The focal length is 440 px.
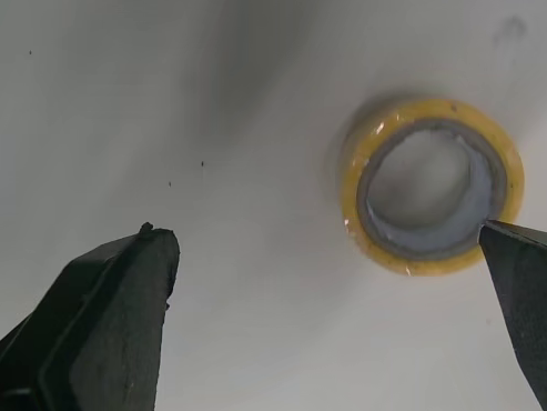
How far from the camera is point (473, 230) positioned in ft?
0.354

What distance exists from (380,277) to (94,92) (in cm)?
8.7

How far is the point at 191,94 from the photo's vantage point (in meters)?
0.108

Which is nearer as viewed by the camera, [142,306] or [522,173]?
[142,306]

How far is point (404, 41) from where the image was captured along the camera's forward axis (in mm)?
100

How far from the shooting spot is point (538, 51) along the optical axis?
0.098 meters

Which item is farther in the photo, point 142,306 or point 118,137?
point 118,137

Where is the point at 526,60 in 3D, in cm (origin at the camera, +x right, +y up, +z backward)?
(6.0, 3.5, -9.9)

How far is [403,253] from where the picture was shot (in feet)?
0.356

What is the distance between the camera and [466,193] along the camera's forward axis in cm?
10.7

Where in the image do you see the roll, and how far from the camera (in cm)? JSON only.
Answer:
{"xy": [433, 197], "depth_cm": 10.9}

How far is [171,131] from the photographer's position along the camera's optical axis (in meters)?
0.111

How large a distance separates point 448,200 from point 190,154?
67 mm

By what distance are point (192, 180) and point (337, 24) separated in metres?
0.053

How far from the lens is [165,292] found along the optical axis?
0.316ft

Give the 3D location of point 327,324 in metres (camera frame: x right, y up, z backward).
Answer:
(0.015, -0.032, -0.119)

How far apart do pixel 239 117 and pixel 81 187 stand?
4.6 cm
